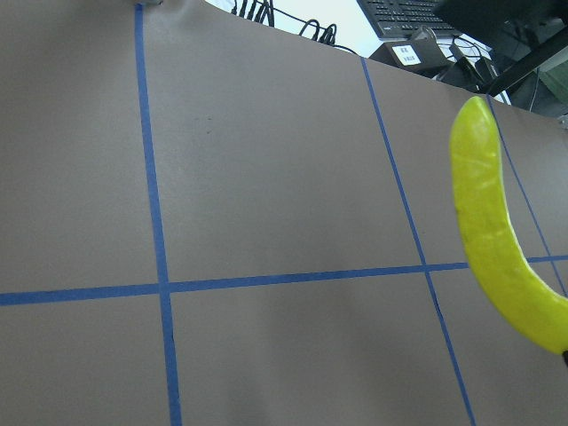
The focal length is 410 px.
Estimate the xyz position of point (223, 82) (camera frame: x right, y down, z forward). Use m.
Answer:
(-0.080, -0.175, 0.543)

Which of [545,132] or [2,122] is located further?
[545,132]

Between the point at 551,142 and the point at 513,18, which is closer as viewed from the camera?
the point at 513,18

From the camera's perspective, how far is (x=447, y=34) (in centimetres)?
122.6

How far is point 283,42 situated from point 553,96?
985 mm

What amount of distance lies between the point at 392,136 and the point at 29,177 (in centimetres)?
54.0

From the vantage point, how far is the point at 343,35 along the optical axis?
93.8 centimetres

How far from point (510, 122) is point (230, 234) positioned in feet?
2.742

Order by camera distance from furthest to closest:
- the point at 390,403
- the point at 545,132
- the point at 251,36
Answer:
the point at 545,132
the point at 251,36
the point at 390,403

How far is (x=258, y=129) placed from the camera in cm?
54.5

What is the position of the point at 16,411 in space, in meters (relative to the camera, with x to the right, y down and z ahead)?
(-0.199, 0.146, 0.304)

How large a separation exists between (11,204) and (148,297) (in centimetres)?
14.2

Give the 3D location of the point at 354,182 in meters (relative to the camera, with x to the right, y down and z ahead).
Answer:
(0.104, -0.047, 0.605)

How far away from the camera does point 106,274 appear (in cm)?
37.4

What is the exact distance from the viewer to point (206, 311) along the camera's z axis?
41.2 cm

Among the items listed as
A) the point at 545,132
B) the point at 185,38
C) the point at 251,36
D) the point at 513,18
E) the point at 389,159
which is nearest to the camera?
the point at 185,38

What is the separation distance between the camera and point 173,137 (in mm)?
469

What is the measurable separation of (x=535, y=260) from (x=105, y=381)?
0.786 metres

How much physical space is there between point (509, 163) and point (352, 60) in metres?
0.443

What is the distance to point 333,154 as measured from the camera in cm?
60.3

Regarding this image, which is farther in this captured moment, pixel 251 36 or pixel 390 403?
pixel 251 36

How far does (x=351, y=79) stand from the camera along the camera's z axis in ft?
2.299

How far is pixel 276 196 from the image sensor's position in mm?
516
